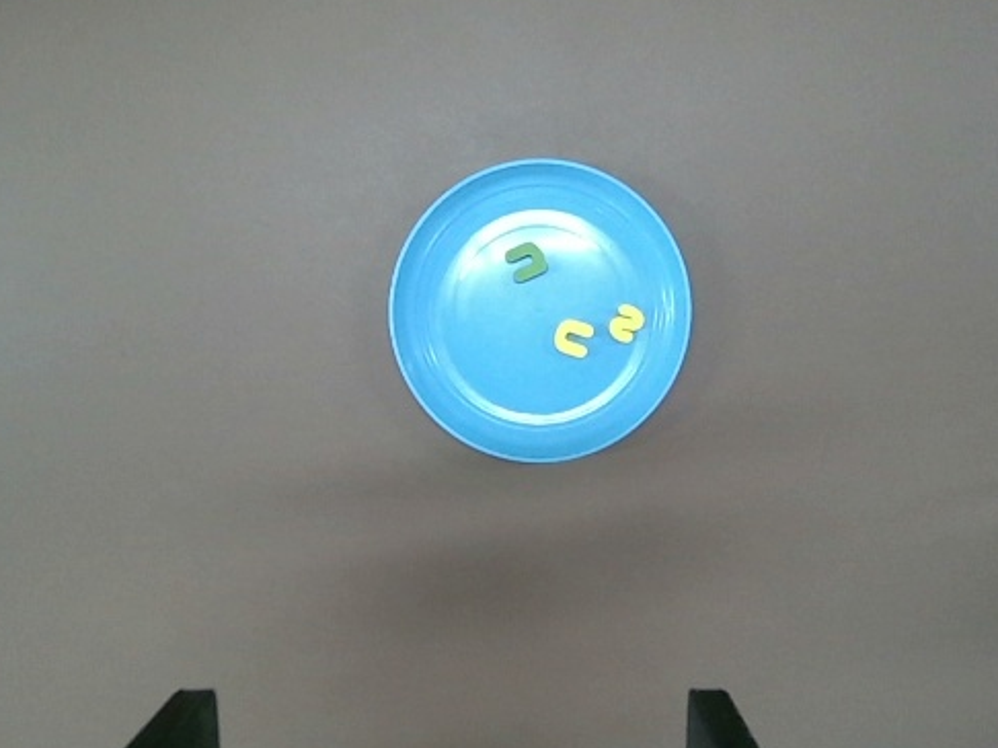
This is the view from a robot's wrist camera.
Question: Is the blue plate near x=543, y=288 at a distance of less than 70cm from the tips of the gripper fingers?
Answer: Yes

